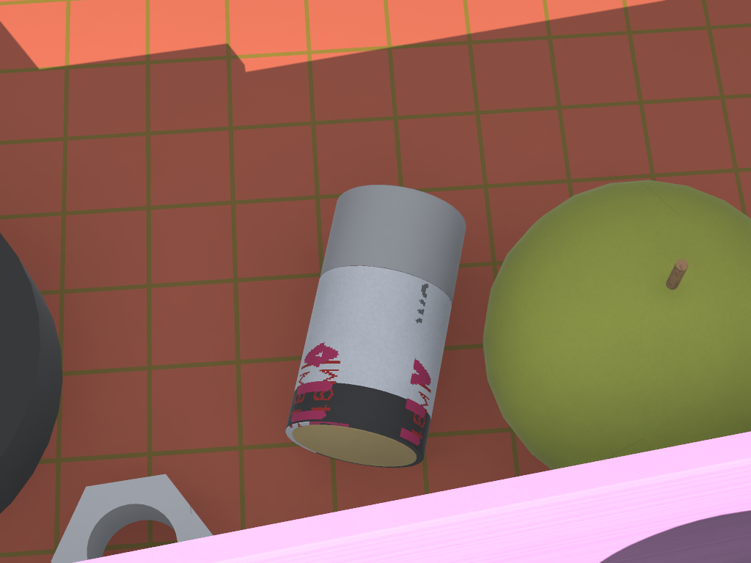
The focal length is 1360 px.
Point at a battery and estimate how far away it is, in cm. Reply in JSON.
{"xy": [378, 328], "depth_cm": 31.1}
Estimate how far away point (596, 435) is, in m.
0.282
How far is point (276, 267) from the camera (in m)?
0.353
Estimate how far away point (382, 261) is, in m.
0.318
